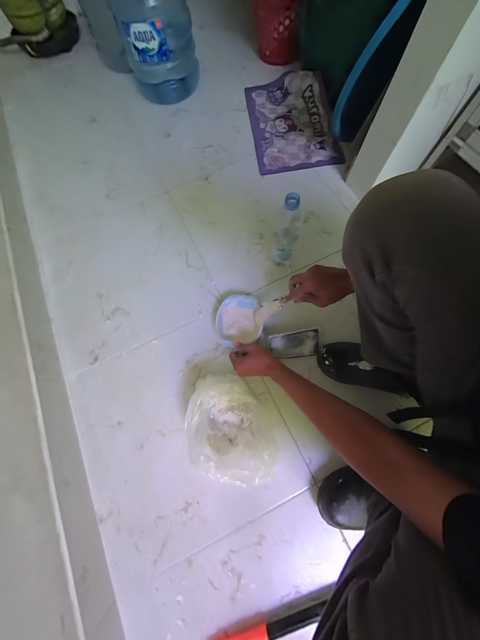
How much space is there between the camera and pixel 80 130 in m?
0.938

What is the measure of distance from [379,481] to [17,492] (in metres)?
0.593

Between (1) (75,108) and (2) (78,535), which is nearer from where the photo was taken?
(2) (78,535)

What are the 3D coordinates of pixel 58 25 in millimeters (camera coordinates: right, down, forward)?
(-802, -1304, 1018)

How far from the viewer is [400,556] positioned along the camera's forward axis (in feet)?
0.775

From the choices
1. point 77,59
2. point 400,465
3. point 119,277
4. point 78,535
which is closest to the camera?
point 400,465

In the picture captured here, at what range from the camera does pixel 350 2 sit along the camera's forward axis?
2.080 feet

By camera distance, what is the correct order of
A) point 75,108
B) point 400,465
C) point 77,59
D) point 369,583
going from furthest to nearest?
point 77,59
point 75,108
point 400,465
point 369,583

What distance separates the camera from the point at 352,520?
18.27 inches

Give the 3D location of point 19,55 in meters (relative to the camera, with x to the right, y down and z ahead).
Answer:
(-0.999, -1.196, 1.042)

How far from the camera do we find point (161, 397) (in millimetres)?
614

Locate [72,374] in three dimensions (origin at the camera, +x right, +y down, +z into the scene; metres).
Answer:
(-0.456, 0.149, 0.628)

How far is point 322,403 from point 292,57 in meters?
1.295

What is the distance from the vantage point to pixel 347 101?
2.037 feet

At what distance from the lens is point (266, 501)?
0.520 m

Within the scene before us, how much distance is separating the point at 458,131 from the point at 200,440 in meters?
0.986

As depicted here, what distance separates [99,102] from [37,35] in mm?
453

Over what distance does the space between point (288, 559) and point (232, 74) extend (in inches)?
65.49

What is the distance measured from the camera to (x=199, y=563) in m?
0.494

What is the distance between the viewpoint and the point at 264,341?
639 millimetres

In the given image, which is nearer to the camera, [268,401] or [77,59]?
[268,401]

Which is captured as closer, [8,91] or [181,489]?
[181,489]

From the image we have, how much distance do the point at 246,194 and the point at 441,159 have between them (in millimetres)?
562
